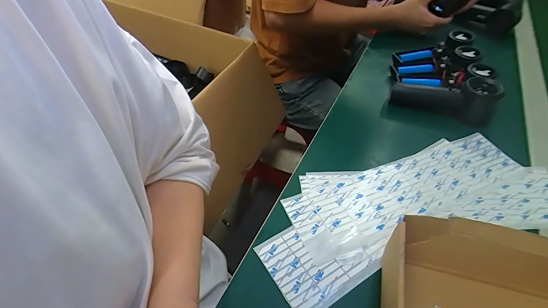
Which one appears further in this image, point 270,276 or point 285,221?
point 285,221

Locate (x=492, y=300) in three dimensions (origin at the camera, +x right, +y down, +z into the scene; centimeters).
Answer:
(23.2, 15.6, 33.6)

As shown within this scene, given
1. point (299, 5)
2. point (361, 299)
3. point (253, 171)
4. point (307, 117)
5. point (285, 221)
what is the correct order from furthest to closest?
1. point (253, 171)
2. point (307, 117)
3. point (299, 5)
4. point (285, 221)
5. point (361, 299)

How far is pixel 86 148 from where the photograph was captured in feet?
0.685

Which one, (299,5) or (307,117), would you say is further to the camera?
(307,117)

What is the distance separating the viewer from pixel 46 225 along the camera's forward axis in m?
0.180

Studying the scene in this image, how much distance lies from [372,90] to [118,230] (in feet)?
1.667

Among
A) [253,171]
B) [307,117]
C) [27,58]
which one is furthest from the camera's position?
[253,171]

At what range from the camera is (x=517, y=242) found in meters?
0.316

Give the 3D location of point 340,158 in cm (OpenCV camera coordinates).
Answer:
(9.7, 0.6, 46.3)

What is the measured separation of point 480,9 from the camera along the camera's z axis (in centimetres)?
75.1

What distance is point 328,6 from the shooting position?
687 millimetres

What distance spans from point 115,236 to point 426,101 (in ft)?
1.636

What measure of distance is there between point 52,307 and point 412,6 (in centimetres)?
77.1

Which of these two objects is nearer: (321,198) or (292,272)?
(292,272)

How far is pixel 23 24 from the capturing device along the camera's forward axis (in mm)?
178

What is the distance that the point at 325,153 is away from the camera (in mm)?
470

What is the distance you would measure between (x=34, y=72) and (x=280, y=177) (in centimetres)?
108.8

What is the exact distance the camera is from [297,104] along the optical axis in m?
0.880

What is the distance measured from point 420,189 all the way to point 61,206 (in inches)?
15.46

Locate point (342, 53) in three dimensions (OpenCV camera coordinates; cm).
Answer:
(18.8, -27.6, 86.5)

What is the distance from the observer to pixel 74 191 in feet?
0.662

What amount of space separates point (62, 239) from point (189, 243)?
0.375ft
